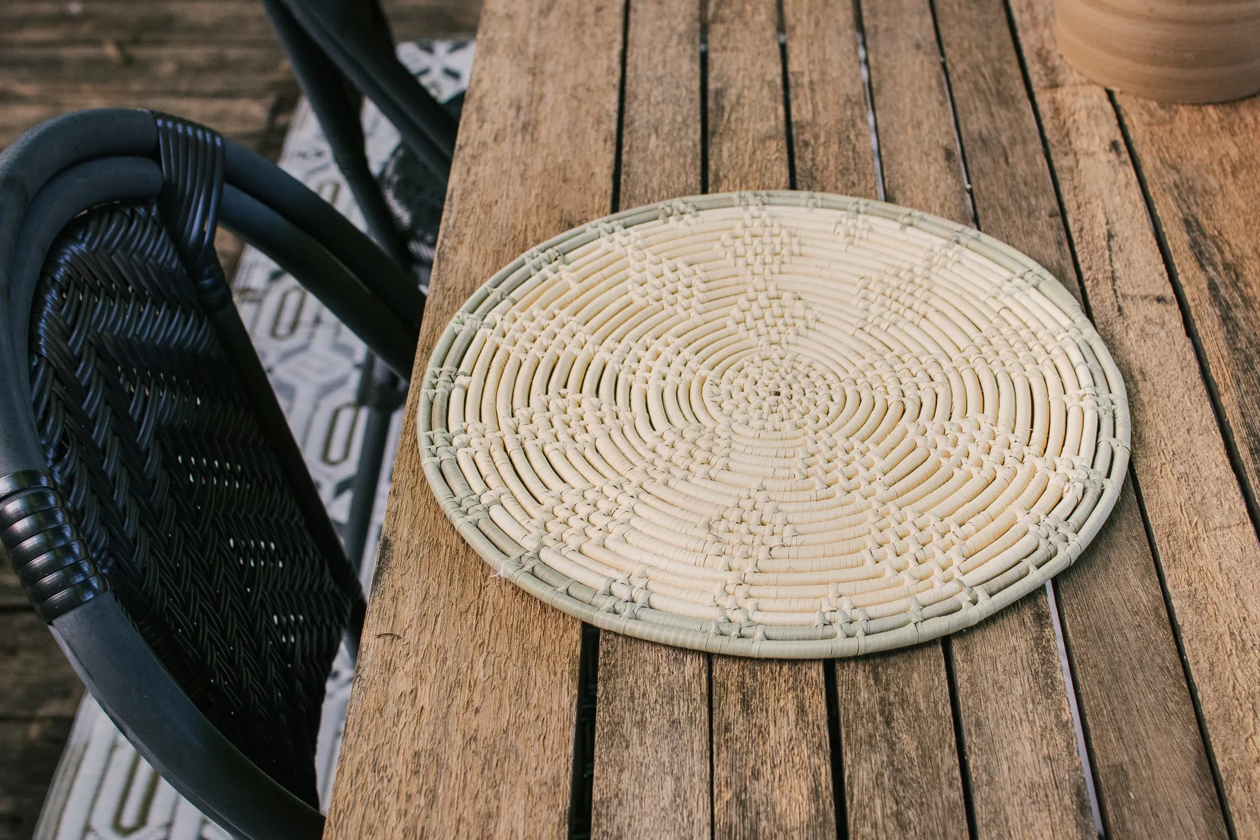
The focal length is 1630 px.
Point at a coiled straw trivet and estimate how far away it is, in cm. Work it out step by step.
Location: (776, 424)
Endpoints: (418, 420), (1124, 429)
Size in pixels = √((1124 − 418)² + (429 − 420)²) = 706 px
Physical size ≈ 37.5 cm
Depth = focal length × physical size / size in pixels = 1630 × 37.5 / 706 = 86.6 cm
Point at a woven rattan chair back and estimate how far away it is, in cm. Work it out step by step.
Location: (186, 489)
Endpoints: (74, 222), (317, 801)
Size in pixels = √((317 − 74)² + (801 − 222)²) = 628 px
Physical size ≈ 33.1 cm
Depth = focal length × physical size / size in pixels = 1630 × 33.1 / 628 = 85.9 cm
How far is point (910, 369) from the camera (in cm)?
89.2
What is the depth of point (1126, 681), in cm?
76.4
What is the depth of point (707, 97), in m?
1.087
